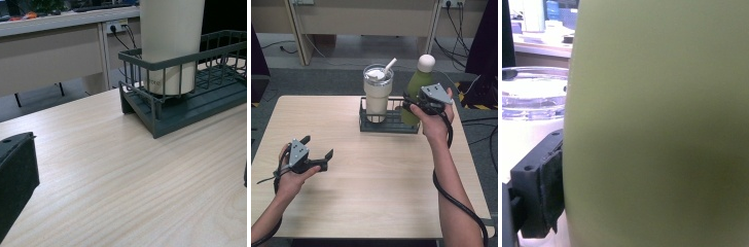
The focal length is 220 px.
Prompt: Are the camera and the tall green metal bottle seen at [686, 124] more than 3.9 centimeters apart? Reply YES or NO.
Response: YES.

Prompt: Which of the surface at [740, 56] and the surface at [561, 195] is the camera farther from? Tell me briefly.
Response: The surface at [561, 195], I'd say.

Prompt: Tell me: the surface at [536, 62] or the surface at [536, 106], which is nearer the camera? Answer in a sentence.
Response: The surface at [536, 106] is the nearer one.

